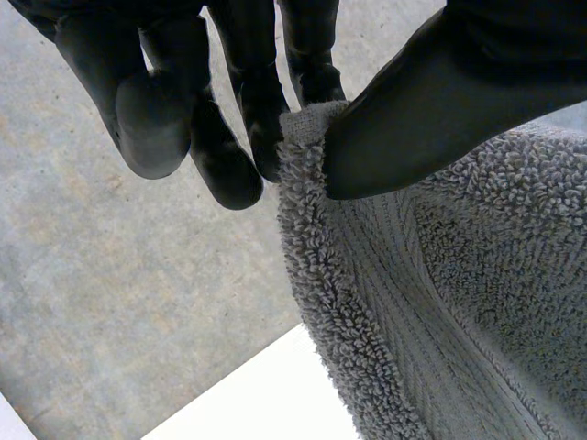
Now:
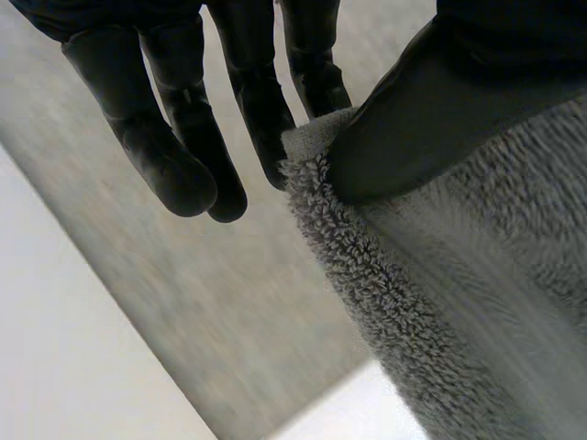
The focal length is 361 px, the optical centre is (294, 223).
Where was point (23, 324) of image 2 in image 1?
out of view
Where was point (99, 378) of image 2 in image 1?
out of view
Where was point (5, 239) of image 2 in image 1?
out of view
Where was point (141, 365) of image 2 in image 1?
out of view
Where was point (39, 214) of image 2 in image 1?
out of view
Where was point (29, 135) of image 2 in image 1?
out of view
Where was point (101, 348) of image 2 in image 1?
out of view
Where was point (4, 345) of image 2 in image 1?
out of view
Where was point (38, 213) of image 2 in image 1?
out of view
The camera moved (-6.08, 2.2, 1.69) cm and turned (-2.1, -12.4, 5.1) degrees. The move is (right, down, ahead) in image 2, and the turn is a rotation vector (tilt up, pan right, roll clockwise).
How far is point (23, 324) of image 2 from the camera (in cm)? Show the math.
Same point in image 1: out of view, so can't triangulate
Depth ≈ 50.9 cm
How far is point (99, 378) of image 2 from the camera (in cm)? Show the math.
Same point in image 1: out of view, so can't triangulate
Depth ≈ 54.4 cm
